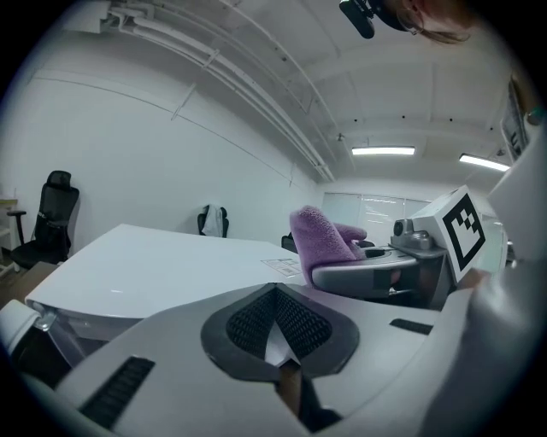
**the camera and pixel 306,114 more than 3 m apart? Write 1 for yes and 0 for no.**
0

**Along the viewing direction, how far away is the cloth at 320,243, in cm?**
Estimated at 12.0 cm.

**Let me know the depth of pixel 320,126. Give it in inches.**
It's about 100.1 in away.

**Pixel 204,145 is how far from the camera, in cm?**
150.7 cm.

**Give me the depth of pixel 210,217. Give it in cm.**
It's about 159.4 cm away.

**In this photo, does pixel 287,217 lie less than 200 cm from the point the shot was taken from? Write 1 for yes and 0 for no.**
0

